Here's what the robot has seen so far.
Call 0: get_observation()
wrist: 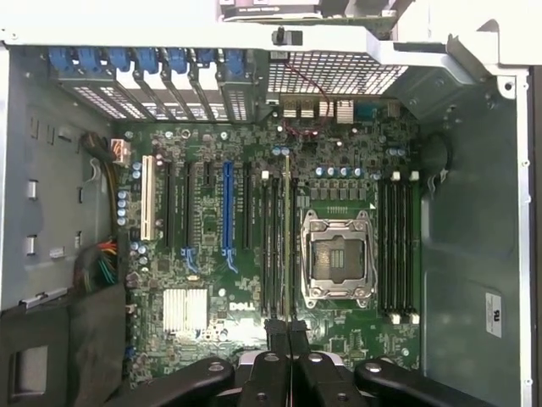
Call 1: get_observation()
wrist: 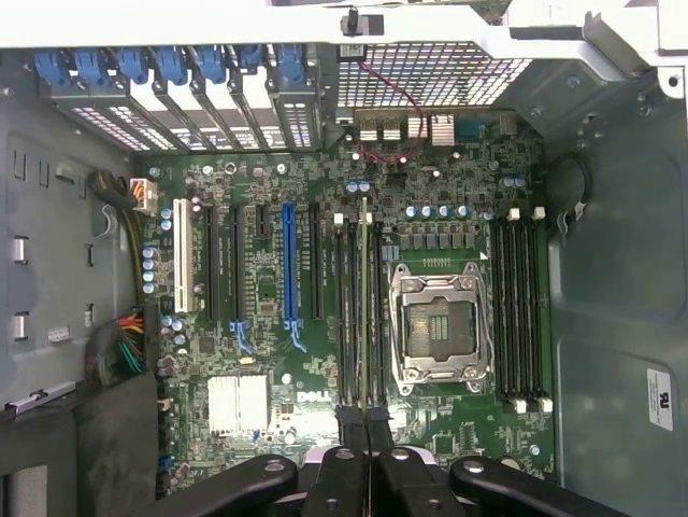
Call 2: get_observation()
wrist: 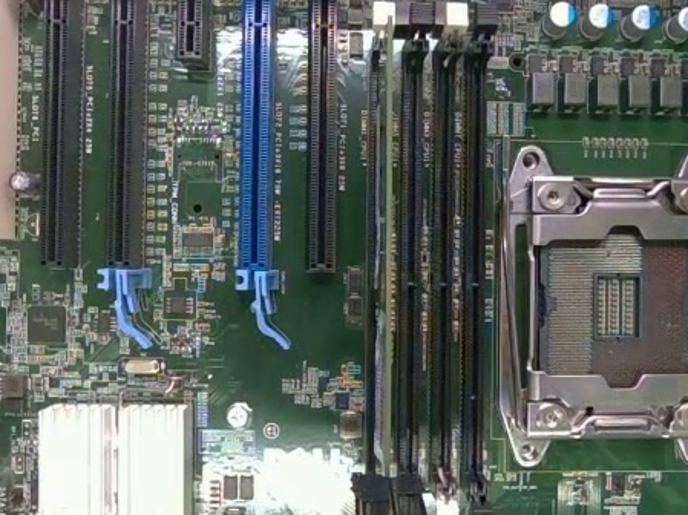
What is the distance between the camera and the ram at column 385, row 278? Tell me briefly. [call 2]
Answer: Maybe 189 millimetres.
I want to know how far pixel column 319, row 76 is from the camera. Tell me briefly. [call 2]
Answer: About 194 millimetres from the camera.
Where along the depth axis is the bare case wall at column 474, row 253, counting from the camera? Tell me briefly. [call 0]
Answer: Looks like 271 millimetres.
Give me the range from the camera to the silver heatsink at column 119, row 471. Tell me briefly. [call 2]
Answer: Roughly 184 millimetres from the viewpoint.
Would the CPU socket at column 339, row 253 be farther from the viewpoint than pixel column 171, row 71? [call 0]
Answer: Yep
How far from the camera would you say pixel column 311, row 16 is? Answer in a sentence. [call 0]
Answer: The depth is 300 millimetres.
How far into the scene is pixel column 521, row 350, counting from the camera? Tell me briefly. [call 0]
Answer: 210 millimetres, roughly.
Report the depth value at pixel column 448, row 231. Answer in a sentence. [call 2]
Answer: That's 193 millimetres.
